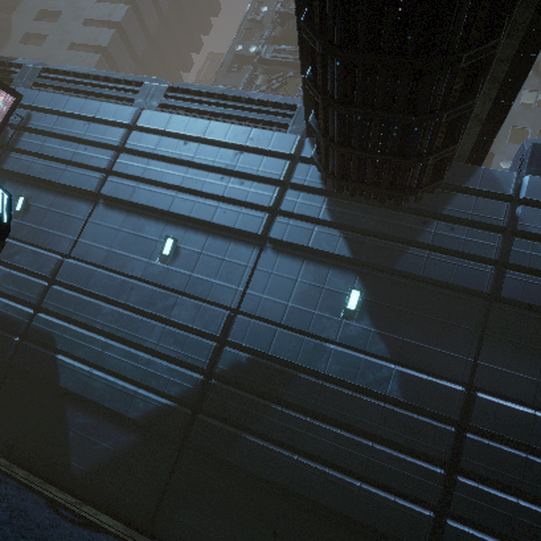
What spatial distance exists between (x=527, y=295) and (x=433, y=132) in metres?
4.47

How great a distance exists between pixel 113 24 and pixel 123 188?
34.5 meters

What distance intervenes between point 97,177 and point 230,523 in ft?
36.8

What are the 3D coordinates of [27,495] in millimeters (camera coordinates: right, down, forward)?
(-5658, 5213, 9052)

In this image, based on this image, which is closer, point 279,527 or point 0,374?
point 279,527

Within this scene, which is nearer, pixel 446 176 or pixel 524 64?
pixel 524 64

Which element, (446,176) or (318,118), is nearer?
(318,118)

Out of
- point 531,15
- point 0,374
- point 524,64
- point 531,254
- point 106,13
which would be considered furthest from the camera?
point 106,13

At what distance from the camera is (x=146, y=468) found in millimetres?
10341

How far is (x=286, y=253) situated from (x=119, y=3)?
40892 millimetres

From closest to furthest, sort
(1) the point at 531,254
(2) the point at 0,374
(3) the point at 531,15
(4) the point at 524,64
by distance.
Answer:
(3) the point at 531,15 → (4) the point at 524,64 → (1) the point at 531,254 → (2) the point at 0,374

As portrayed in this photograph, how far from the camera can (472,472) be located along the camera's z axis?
30.6 feet

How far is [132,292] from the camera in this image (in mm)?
12132

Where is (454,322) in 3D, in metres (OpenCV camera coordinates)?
(4.48, 1.31, 10.83)

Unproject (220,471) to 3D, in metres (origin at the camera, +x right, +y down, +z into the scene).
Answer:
(-1.28, 4.99, 10.11)

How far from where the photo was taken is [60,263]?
13015mm

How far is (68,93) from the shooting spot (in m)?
16.3

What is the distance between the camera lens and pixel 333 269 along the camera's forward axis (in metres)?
11.8

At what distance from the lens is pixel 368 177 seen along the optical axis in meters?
11.3

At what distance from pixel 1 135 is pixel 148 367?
36.6 ft

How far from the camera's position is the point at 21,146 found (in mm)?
15120

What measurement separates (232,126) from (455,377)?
32.4ft

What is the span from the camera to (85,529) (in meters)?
8.58
